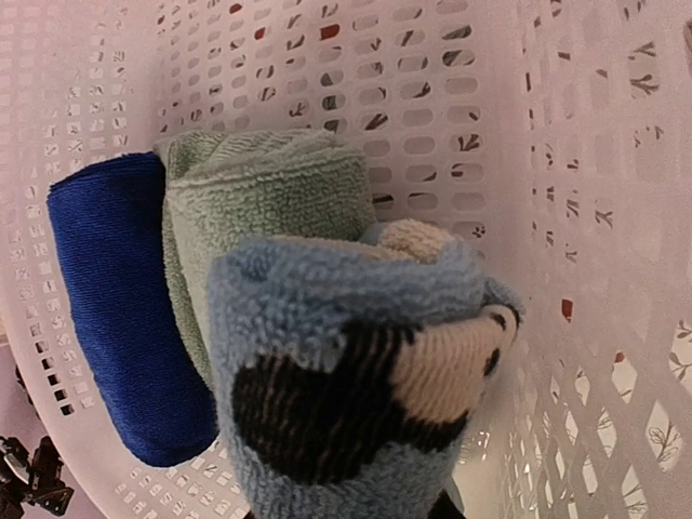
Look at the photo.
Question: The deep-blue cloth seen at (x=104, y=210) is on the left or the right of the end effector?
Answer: left

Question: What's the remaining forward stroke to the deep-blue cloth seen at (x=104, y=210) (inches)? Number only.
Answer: 2.6

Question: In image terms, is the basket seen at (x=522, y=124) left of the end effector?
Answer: Nope

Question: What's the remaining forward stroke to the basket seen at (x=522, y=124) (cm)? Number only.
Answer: 4.7

